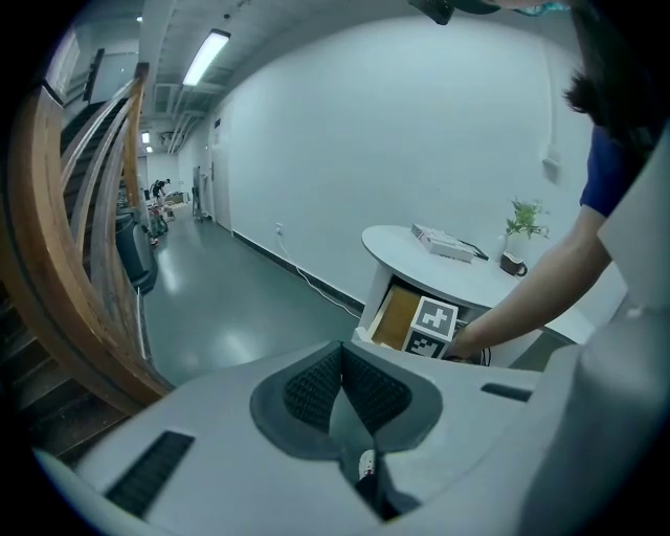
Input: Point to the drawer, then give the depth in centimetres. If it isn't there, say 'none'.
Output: <395, 314>, 52 centimetres
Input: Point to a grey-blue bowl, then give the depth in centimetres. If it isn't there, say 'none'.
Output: none
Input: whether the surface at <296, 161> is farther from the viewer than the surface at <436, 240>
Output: yes
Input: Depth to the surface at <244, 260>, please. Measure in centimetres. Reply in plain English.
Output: Maybe 165 centimetres.
